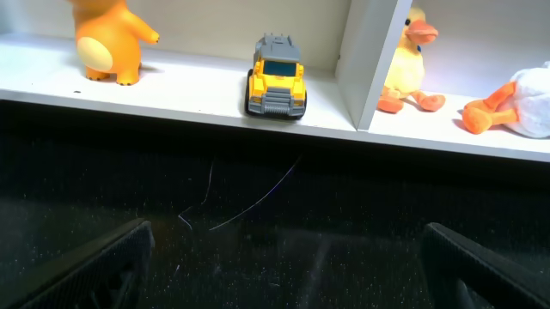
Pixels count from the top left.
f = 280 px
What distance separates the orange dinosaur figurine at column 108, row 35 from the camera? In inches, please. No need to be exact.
It's about 11 inches away.
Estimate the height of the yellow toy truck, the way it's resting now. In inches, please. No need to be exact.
I'd say 3 inches.
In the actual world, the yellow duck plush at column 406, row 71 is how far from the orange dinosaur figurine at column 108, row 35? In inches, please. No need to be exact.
Around 13 inches, point to point.
